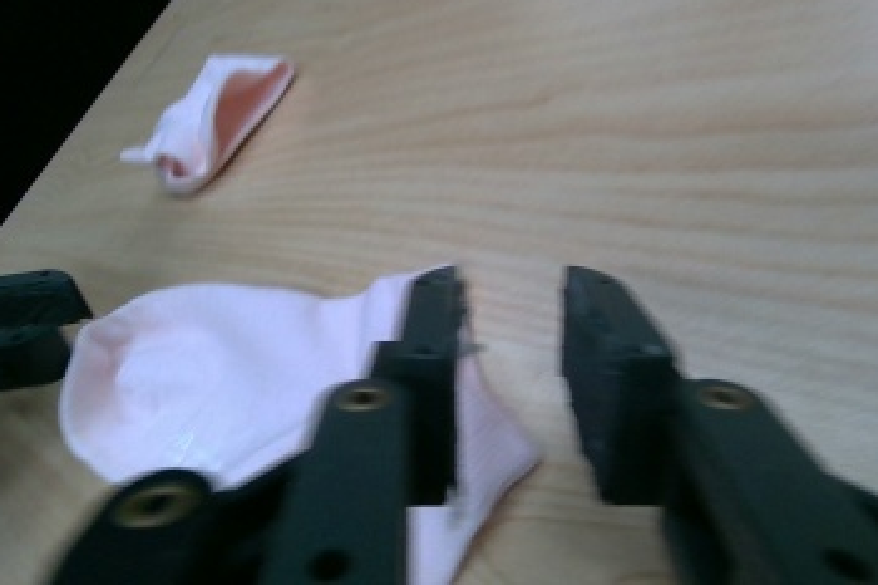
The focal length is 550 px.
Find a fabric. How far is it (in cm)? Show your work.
Position in the image: (209, 121)
Edges: (159, 174), (268, 55)
Span in pixels = √((268 - 159)² + (174 - 55)²) = 161 px
Real span ≈ 8.2 cm
Depth = focal length × real span / span in pixels = 550 × 8.2 / 161 = 28.0 cm
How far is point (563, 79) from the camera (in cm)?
17.9
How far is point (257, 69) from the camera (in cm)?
27.5
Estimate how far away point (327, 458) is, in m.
0.06
